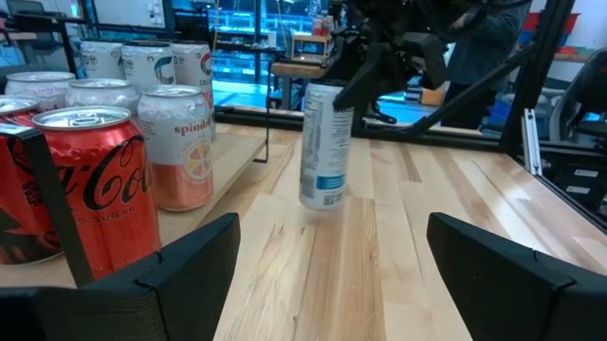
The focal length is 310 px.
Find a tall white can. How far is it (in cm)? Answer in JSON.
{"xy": [327, 123], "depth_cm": 33.8}
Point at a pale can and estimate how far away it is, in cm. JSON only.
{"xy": [45, 84], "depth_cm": 28.7}
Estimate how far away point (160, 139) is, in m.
0.284
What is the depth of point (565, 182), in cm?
75.7
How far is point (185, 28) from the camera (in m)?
3.530
